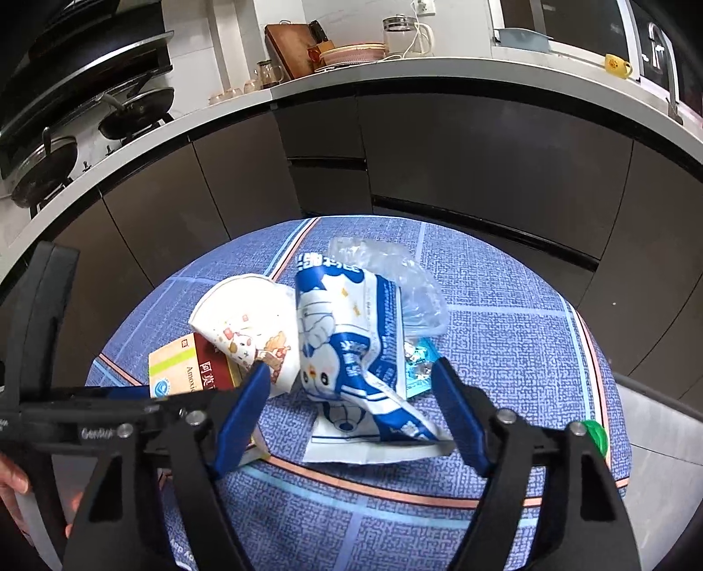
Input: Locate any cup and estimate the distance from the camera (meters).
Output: <247, 326>, 0.150 meters
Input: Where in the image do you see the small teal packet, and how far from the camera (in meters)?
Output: <416, 365>, 0.176 meters
